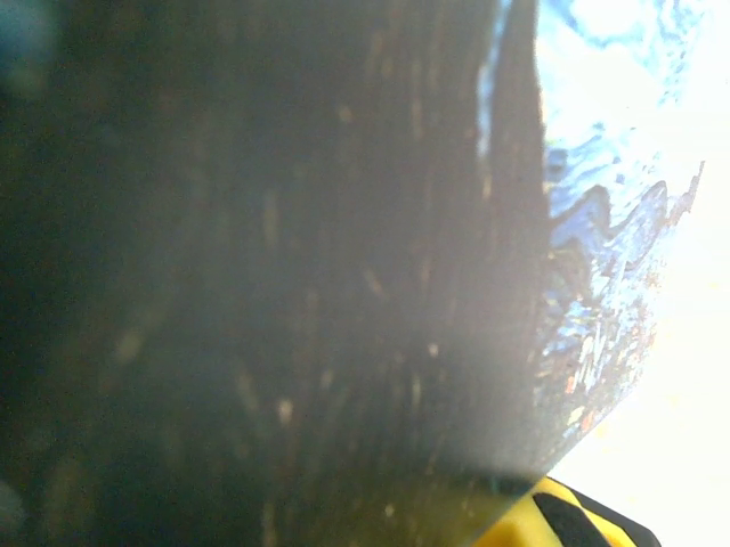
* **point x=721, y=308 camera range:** 50.4 cm
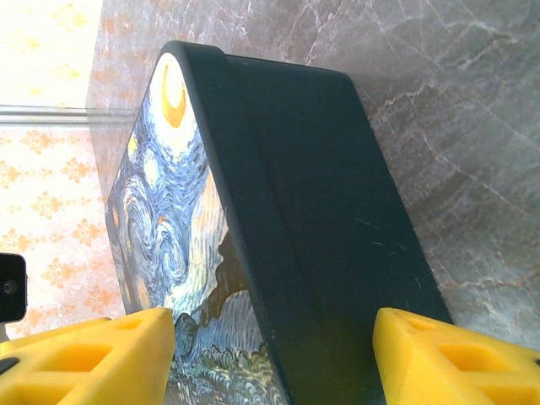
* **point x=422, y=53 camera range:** 11.3 cm
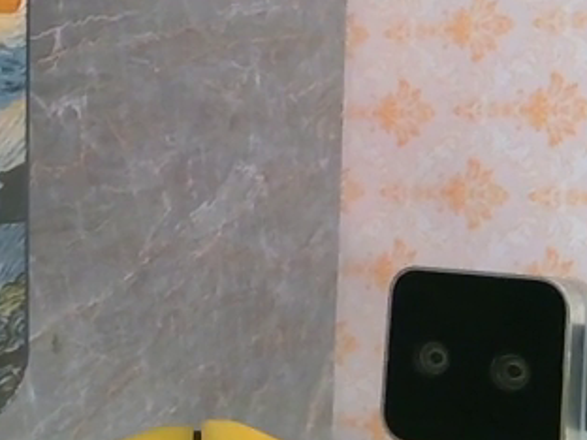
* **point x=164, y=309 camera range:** 38.9 cm
